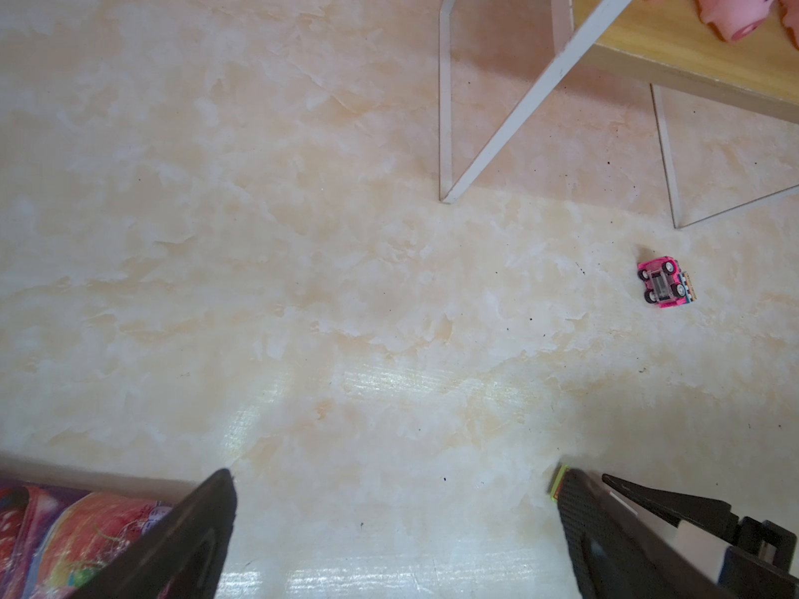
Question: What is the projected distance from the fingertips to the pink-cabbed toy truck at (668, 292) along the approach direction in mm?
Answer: Roughly 233 millimeters

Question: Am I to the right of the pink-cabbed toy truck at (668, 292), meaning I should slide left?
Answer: No

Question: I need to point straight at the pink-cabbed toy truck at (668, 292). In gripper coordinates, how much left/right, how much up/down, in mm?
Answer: Right 265 millimeters, down 60 millimeters

